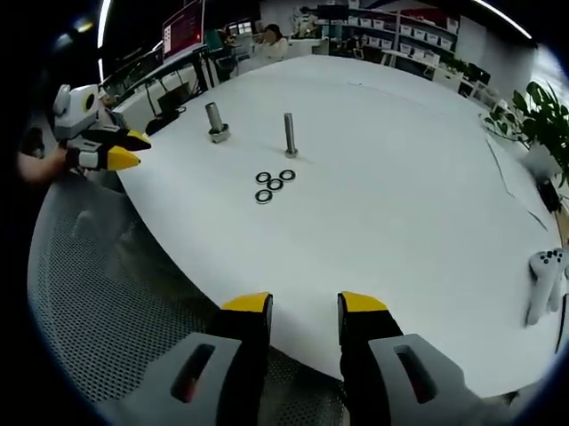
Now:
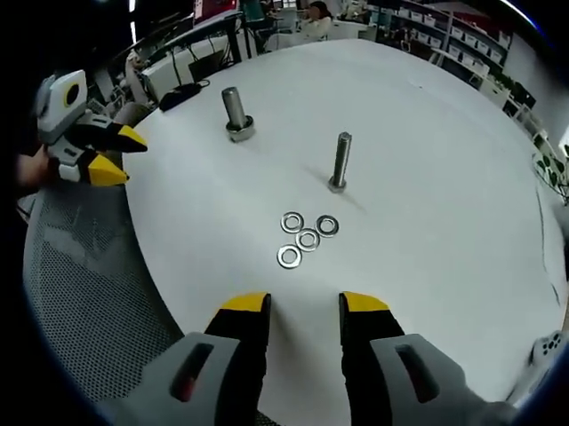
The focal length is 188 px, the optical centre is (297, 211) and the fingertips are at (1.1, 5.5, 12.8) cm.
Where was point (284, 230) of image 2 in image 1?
[257, 183]
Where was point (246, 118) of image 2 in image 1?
[223, 125]
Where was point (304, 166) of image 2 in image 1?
[268, 147]
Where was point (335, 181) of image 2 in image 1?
[290, 150]
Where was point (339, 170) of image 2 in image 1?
[289, 140]
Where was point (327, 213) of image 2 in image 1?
[286, 168]
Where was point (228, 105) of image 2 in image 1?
[210, 115]
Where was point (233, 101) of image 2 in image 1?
[213, 112]
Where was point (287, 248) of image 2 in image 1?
[261, 192]
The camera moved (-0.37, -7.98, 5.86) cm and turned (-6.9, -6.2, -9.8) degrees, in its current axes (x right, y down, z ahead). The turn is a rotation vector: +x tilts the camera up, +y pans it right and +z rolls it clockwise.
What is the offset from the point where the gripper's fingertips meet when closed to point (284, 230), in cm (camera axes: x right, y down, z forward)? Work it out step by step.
Same point in image 1: (257, 183)
Lens distortion: small
Corrected for the turn = (257, 183) rotated by (6.9, 6.2, 9.8) degrees = (284, 155)
Disparity in y = 155 - 230 = -75 px
Pixels from centre = 155 - 211 = -56 px
Depth = (focal length * move down - pixels from centre * move ahead) / disparity = (188 * (-7.98) - (-56) * 5.86) / (-75) = (-1500.24 - (-328.16)) / (-75) = -1172.08 / (-75) = 15.6 cm
Right of the camera = (x - centre x) * depth / focal length = (284 - 297) * 15.6 / 188 = -1.1 cm
Down from the camera = (y - centre y) * depth / focal length = (230 - 211) * 15.6 / 188 = 1.6 cm
Offset = (right, down, depth) - fingertips = (-1.1, 1.6, 15.6) - (1.1, 5.5, 12.8) = (-2.2, -3.9, 2.8) cm
Would closing now pinch that exact spot? no
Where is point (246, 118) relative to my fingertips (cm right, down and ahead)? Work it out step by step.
Same point in image 1: (223, 125)
Lens distortion: too large to triangulate
Depth ≈ 21.0 cm
Right of the camera ≈ -6.4 cm
Down from the camera ≈ -11.8 cm
Offset = (right, down, depth) - fingertips = (-6.4, -11.8, 21.0) - (1.1, 5.5, 12.8) = (-7.5, -17.3, 8.2) cm
Would closing now pinch that exact spot? no
